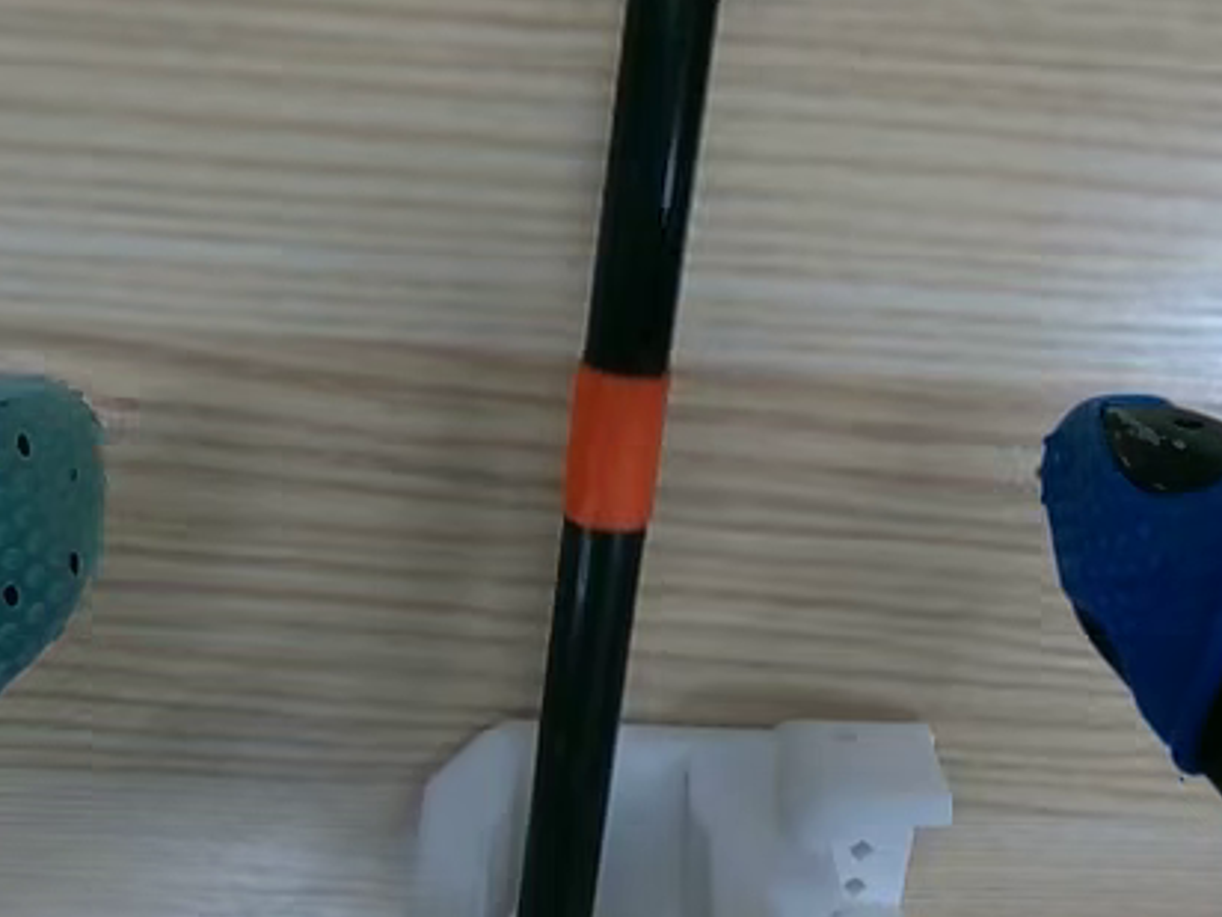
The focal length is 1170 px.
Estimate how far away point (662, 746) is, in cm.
20.2
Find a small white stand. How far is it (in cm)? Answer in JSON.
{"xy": [837, 871], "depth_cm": 18.6}
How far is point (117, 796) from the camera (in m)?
0.207
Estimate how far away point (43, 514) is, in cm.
10.4
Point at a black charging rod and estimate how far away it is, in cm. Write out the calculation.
Location: (639, 221)
Endpoints: (585, 342), (667, 352)
Span in the image = √((667 - 585)² + (352 - 342)²) = 83 px
Physical span ≈ 1.1 cm
Distance = focal length · physical span / span in the image = 1170 · 1.1 / 83 = 15.5 cm
